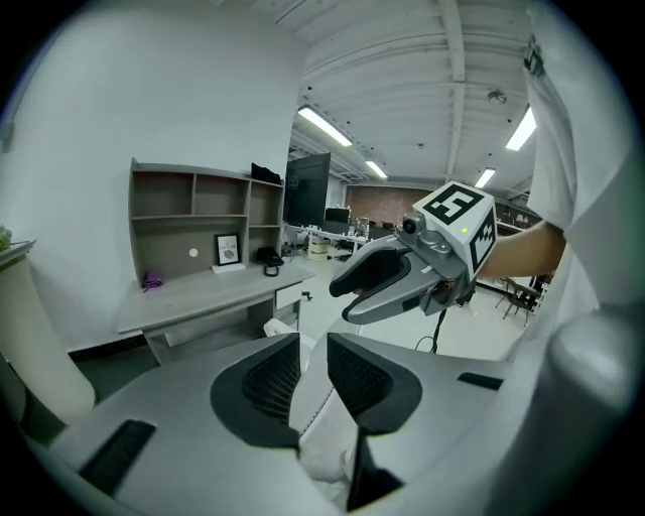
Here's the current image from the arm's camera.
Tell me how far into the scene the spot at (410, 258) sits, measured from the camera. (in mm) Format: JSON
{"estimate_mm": 152}
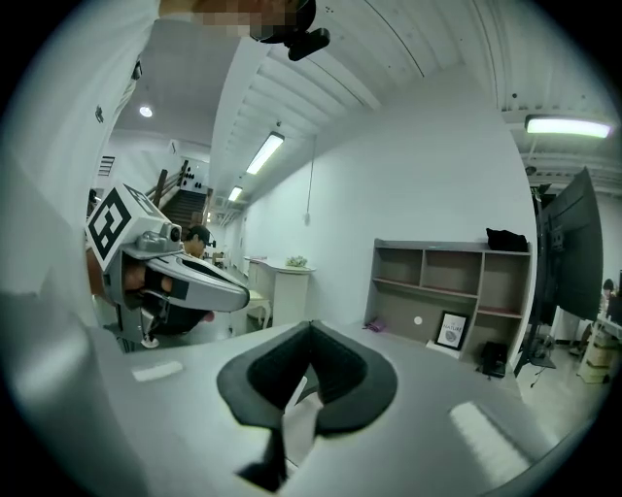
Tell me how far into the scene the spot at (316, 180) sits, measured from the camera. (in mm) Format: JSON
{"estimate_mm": 1653}
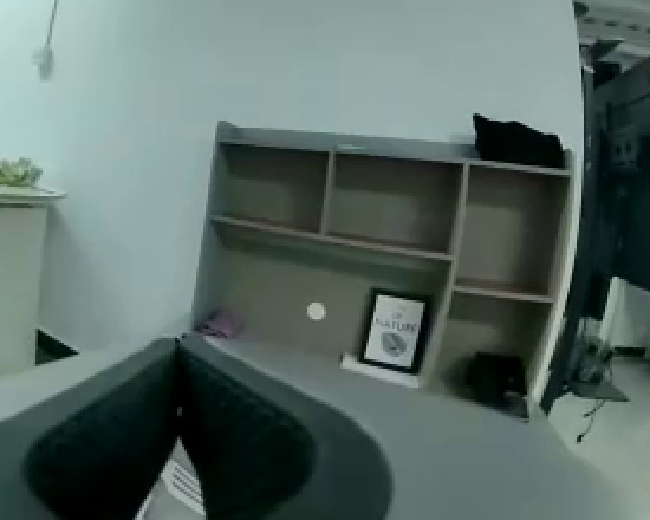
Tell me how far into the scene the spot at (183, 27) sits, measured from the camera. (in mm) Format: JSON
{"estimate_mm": 930}
